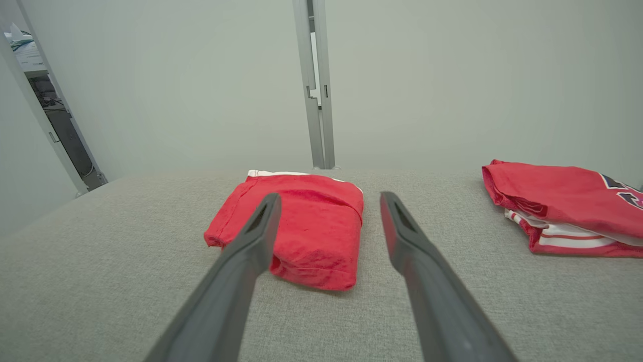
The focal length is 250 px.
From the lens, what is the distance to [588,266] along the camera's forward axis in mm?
242

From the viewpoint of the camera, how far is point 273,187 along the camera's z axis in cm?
33.6

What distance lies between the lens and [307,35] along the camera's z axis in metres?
0.69

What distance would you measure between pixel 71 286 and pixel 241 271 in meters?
0.37

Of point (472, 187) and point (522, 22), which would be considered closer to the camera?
point (472, 187)

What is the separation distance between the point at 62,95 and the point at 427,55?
4.392ft

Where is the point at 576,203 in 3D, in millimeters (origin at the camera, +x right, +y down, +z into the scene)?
(305, 28, 283)

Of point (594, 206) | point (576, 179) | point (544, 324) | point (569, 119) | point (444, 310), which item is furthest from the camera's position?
point (569, 119)

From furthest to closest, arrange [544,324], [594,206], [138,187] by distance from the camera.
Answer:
[138,187] > [594,206] > [544,324]

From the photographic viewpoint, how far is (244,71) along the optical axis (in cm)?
76.2

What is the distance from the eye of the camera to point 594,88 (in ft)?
1.95

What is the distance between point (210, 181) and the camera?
20.06 inches

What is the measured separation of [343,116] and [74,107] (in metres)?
1.09

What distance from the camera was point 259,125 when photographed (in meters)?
0.84

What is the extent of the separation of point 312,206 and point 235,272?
0.23 m

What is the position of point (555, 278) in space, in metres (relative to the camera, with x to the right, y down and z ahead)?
(0.232, 0.098, 0.234)

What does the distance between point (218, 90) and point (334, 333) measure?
31.88 inches

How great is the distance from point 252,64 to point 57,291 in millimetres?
682

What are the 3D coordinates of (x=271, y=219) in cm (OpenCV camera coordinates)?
(-1.9, 1.5, 9.4)

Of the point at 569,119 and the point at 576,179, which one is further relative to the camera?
the point at 569,119

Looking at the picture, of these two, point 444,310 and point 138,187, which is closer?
point 444,310

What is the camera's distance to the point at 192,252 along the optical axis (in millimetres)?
314

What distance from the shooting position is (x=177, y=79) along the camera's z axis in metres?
0.82
